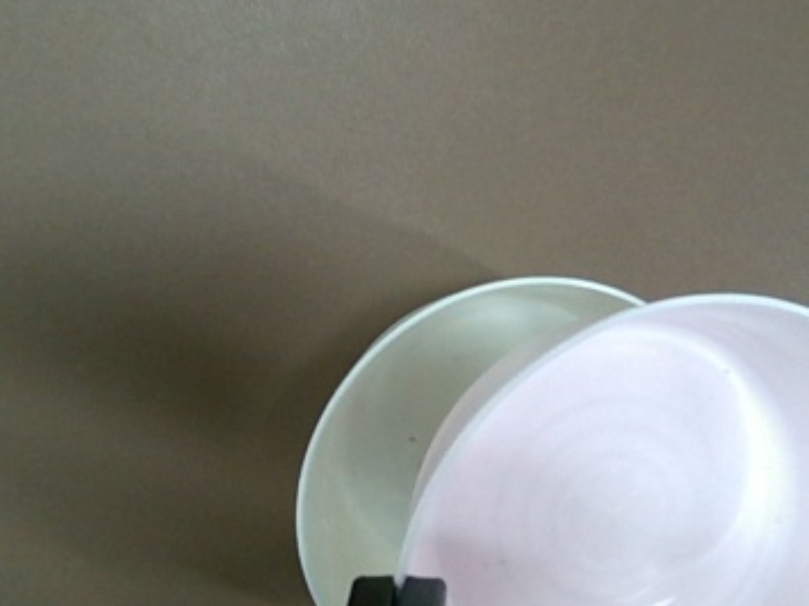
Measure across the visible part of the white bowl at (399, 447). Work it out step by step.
Real size ~ 10.2 cm
Edge pixels: (299, 552), (547, 276)
Apparent size = sqrt((547 - 299)**2 + (552 - 276)**2) = 371 px
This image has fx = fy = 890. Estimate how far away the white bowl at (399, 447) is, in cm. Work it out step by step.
Depth = focal length * real size / apparent size = 890 * 10.2 / 371 = 24.5 cm
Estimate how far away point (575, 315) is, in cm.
25.2
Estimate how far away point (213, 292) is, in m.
0.244
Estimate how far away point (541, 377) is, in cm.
19.1
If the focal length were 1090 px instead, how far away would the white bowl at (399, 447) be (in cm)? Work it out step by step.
Depth = focal length * real size / apparent size = 1090 * 10.2 / 371 = 30.0 cm
